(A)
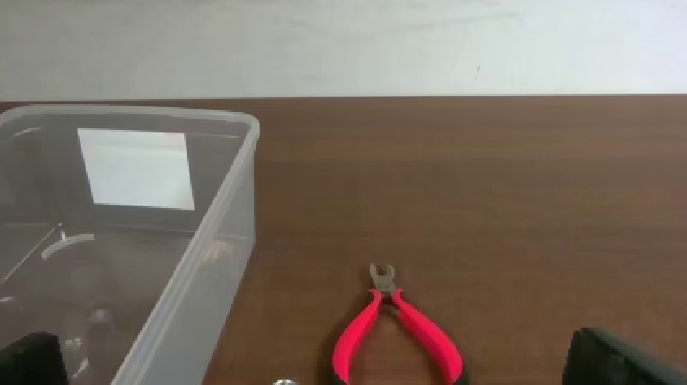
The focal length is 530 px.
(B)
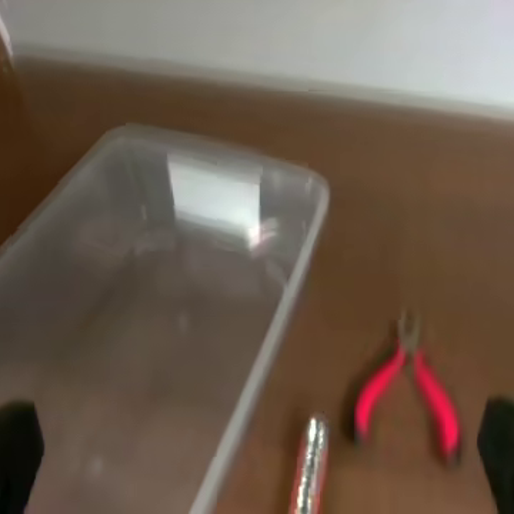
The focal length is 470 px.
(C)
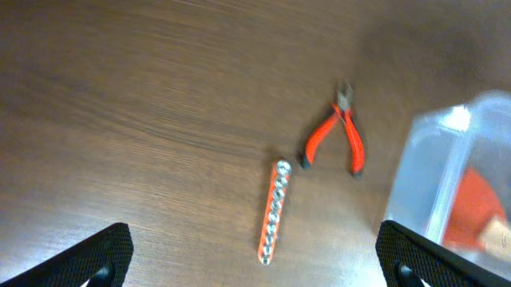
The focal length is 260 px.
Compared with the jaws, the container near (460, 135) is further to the right in the image.
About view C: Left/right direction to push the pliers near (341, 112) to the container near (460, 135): right.
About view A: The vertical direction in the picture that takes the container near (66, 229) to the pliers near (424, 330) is down.
